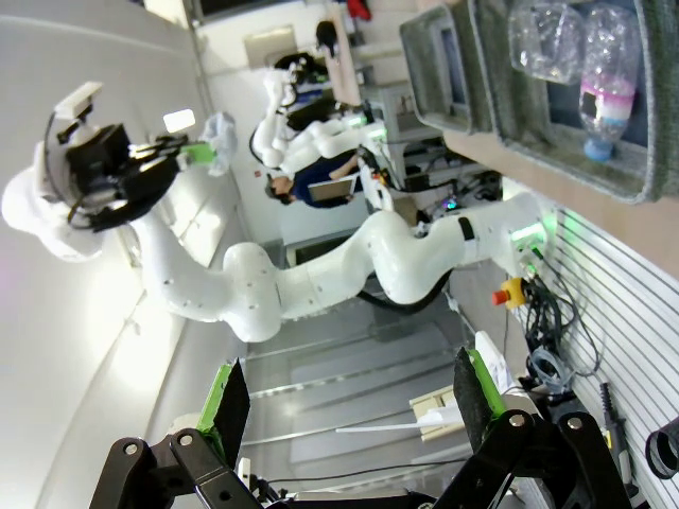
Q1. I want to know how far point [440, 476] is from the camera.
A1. 2.75m.

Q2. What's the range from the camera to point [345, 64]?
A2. 2.02m.

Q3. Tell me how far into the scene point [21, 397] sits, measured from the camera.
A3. 1.22m.

